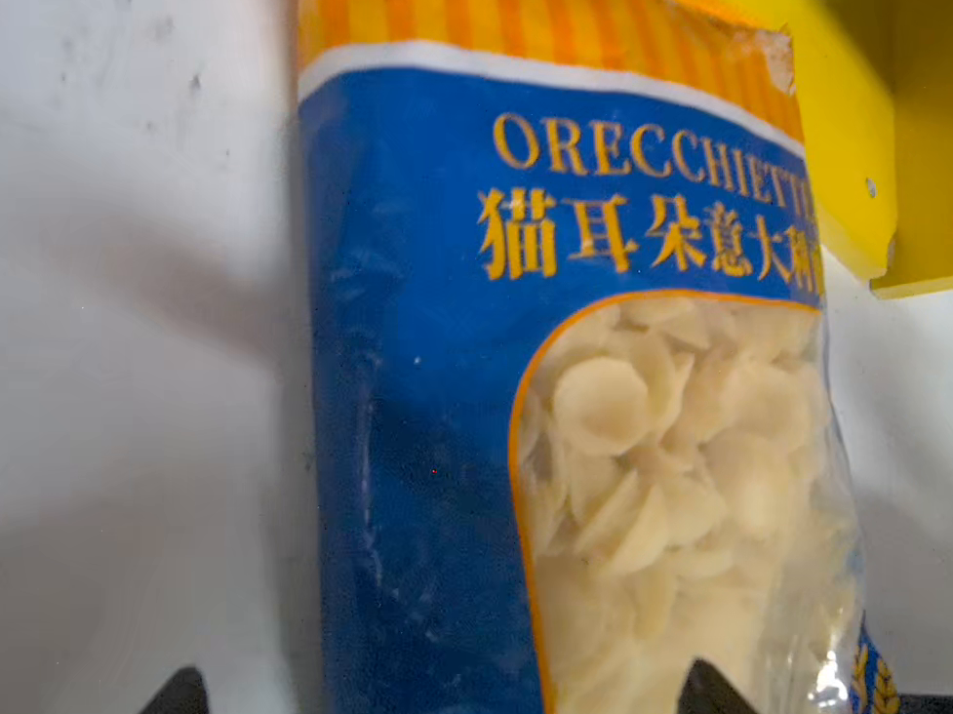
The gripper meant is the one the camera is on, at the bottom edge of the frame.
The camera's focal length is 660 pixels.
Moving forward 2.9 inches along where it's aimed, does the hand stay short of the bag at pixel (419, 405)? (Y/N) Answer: N
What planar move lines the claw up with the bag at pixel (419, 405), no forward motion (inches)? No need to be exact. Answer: left by 0 and up by 1
